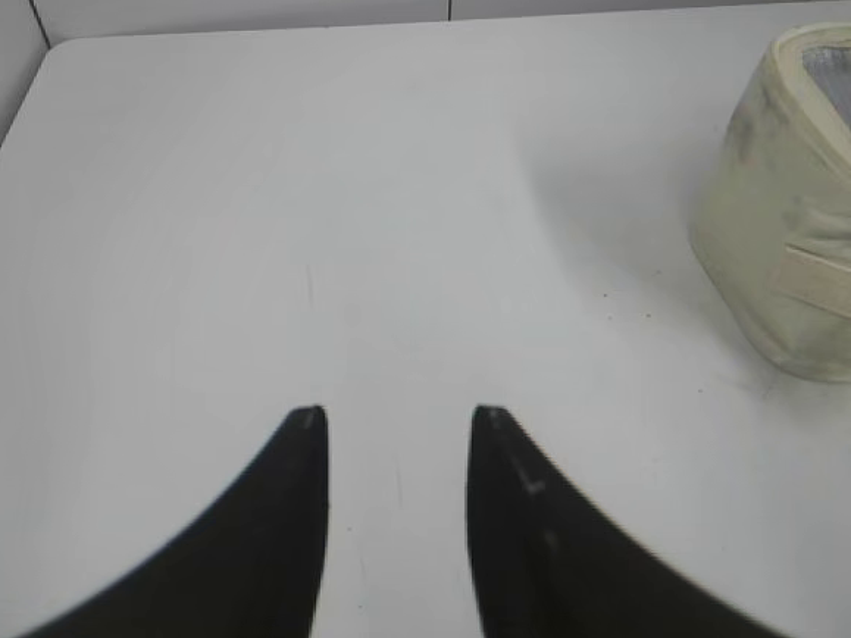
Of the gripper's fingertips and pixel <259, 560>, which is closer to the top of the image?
the gripper's fingertips
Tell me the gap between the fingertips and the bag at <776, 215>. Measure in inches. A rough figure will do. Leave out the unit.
13
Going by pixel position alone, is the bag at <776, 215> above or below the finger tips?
above
